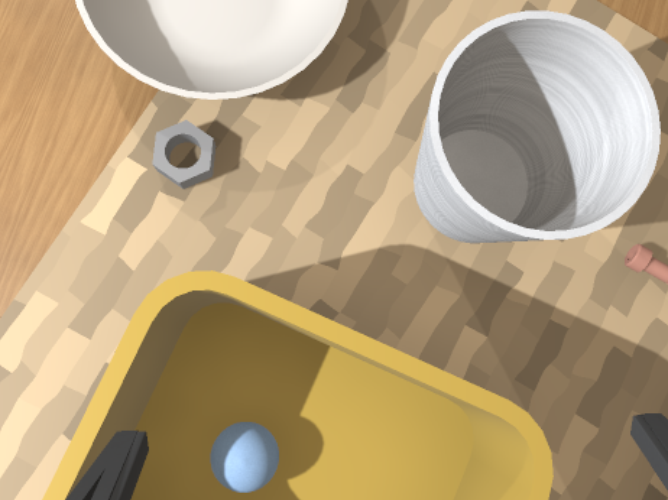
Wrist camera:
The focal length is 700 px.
The ball at (245, 457) closer than 200 millimetres to the lens?
[A] No
[B] Yes
A
Quick one: depth of the bolt at (665, 273)?
[A] 331 millimetres
[B] 2313 millimetres
[C] 633 millimetres
[D] 1210 millimetres
A
Where along the depth axis is the spot at pixel (165, 72), counting from the camera?
[A] 452 millimetres
[B] 642 millimetres
[C] 913 millimetres
[D] 318 millimetres
D
Depth-wise, the spot at pixel (433, 375) or the nut at (172, 140): which comes first?
[A] the nut at (172, 140)
[B] the spot at pixel (433, 375)
B
How far into the scene is the bin at (344, 448), counting from the camera?
[A] 1013 millimetres
[B] 566 millimetres
[C] 177 millimetres
[D] 317 millimetres
D
Can you tell if the cup at (535, 132) is more than 600 millimetres away from the camera?
[A] Yes
[B] No
B
Checking: how far is the spot at pixel (44, 172) from my camera right now?
[A] 166 millimetres
[B] 43 millimetres
[C] 328 millimetres
[D] 84 millimetres
C
